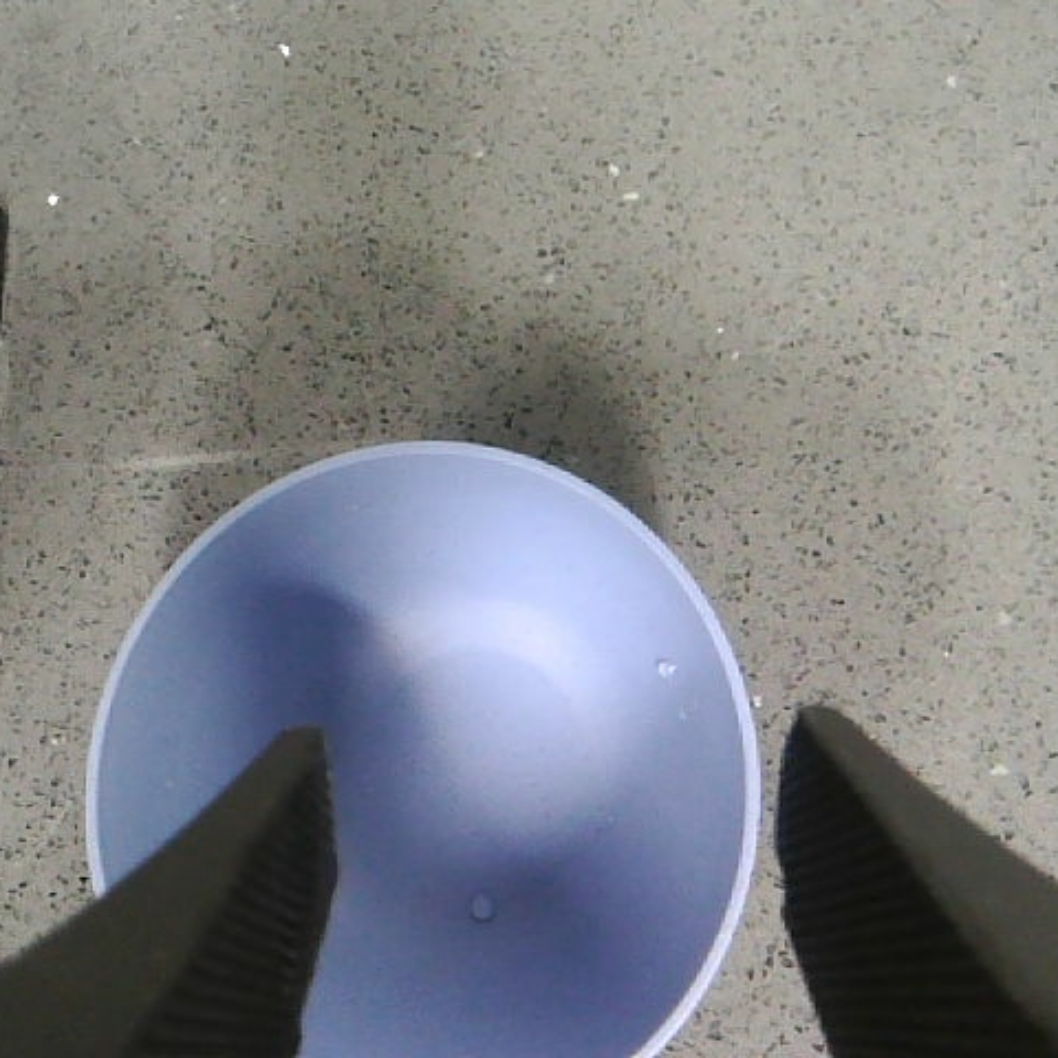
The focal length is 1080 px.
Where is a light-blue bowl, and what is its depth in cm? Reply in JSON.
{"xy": [516, 673], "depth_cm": 29.6}
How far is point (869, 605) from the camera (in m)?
0.30
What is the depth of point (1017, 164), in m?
0.32
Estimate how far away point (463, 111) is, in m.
0.35
